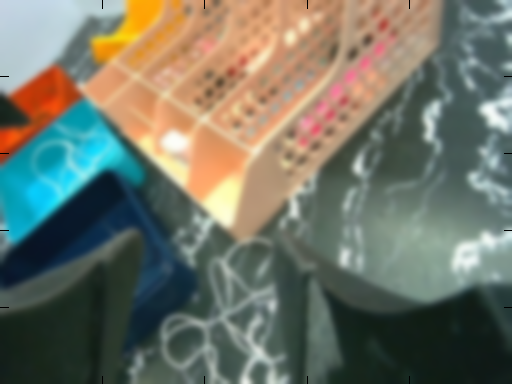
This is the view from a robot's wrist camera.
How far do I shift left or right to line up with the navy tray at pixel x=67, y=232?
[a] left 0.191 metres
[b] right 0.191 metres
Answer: a
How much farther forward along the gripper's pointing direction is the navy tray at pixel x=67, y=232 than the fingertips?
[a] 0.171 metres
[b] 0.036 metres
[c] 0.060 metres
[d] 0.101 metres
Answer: a
